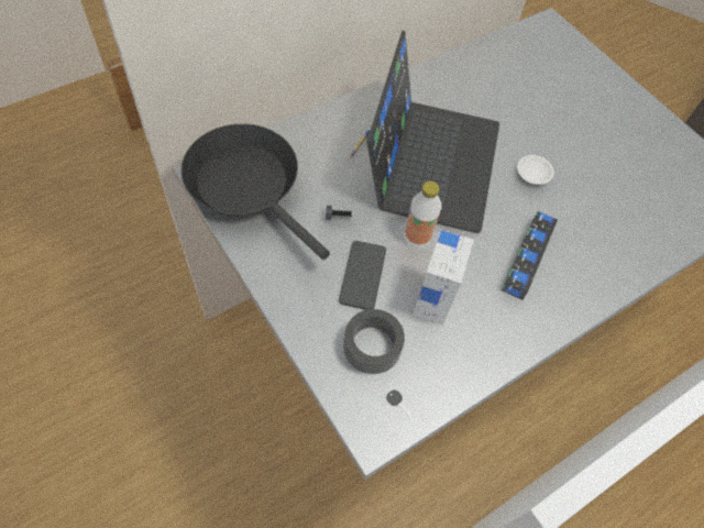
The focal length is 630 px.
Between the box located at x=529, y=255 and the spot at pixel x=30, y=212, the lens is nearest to the box located at x=529, y=255.
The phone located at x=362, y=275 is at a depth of 123 cm.
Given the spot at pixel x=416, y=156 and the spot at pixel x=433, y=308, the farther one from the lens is the spot at pixel x=416, y=156.
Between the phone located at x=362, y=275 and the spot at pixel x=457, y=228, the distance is 23 cm.
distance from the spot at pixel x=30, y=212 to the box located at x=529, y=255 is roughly 192 cm
